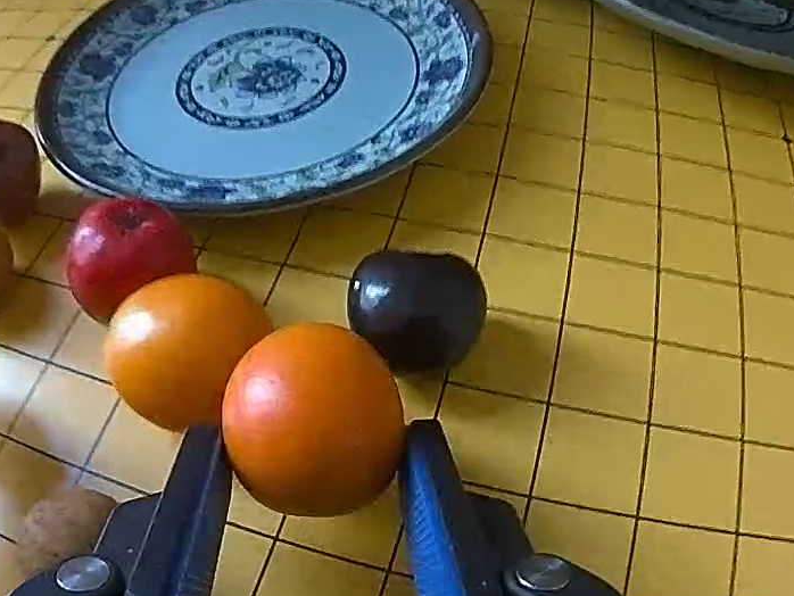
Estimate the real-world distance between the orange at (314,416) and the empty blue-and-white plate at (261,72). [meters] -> 0.149 m
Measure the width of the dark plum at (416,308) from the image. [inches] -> 1.1 in
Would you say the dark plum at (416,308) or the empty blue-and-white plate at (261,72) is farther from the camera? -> the empty blue-and-white plate
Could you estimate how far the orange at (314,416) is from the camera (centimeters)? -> 10.5 cm
